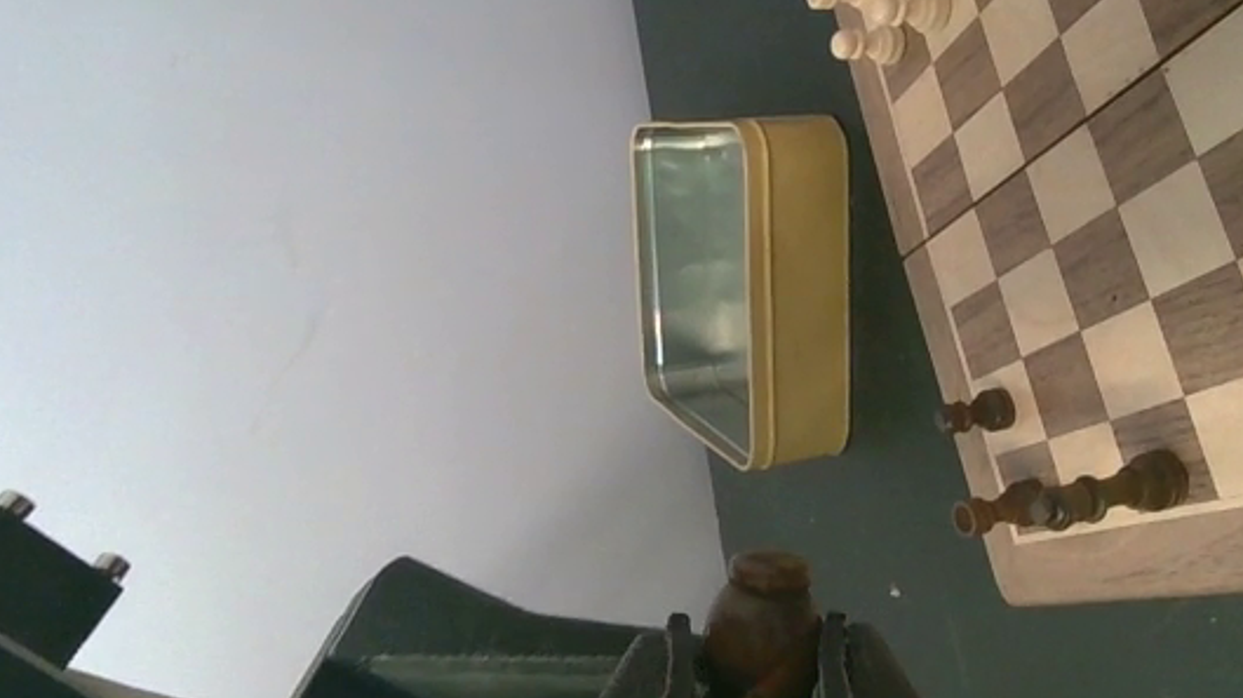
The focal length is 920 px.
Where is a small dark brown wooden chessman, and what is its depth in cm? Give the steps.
Position in the image: (990, 410)
Edge pixels: (937, 414), (1012, 408)
Size in pixels = √((1012 - 937)² + (414 - 408)²) = 75 px
Actual size ≈ 2.8 cm
Distance = focal length × actual size / size in pixels = 920 × 2.8 / 75 = 34.3 cm
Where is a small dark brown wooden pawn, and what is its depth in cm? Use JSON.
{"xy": [1152, 482], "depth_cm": 26.0}
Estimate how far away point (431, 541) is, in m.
0.70
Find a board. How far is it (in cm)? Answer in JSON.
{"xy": [1185, 158], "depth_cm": 24.9}
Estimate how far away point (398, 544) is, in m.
0.69
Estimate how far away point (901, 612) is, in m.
0.47
